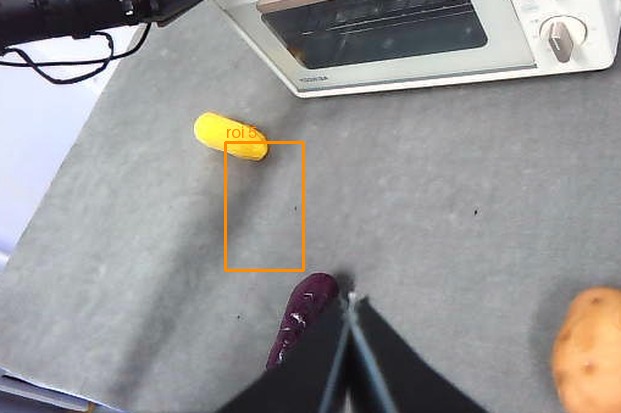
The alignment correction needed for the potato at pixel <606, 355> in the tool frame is 16.0 centimeters right and 14.3 centimeters down.
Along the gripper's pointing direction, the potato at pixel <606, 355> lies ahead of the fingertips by 17.5 centimeters.
